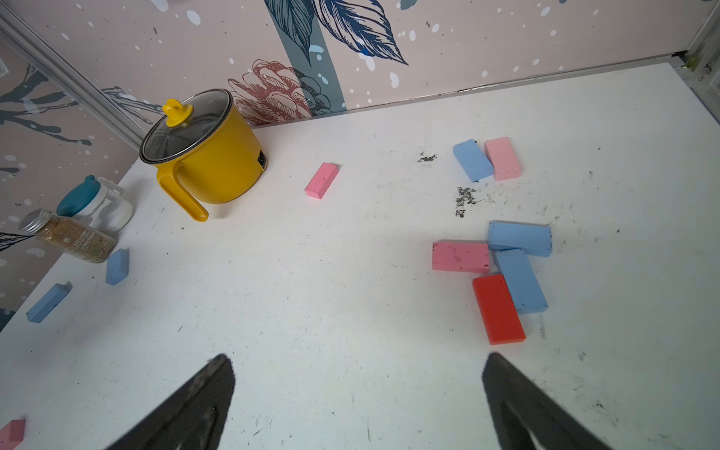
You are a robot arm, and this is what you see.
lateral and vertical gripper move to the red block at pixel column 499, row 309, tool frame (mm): right: 139; down: 97
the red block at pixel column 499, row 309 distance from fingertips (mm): 212
